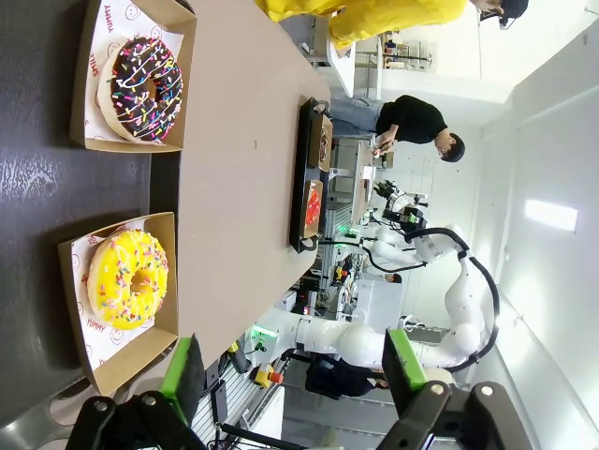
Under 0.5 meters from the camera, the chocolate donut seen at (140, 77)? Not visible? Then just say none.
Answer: Yes.
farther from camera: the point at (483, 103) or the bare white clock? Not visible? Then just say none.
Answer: none
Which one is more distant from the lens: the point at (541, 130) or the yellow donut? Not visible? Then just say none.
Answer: The point at (541, 130).
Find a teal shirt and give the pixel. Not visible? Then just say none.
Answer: none
